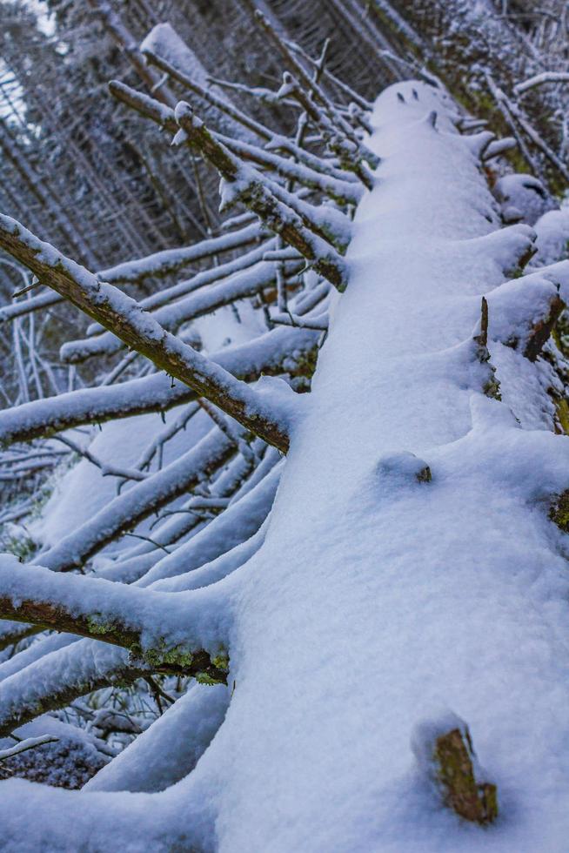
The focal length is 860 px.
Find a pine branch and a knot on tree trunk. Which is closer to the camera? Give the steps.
Pine branch: pixel (262, 198), depth: about 140.5 cm
Knot on tree trunk: pixel (455, 769), depth: about 66.8 cm
Compare the depths: 66.8 < 140.5
Closer to the camera: knot on tree trunk
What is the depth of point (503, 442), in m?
0.946
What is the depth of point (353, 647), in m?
0.823
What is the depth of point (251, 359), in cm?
168.2
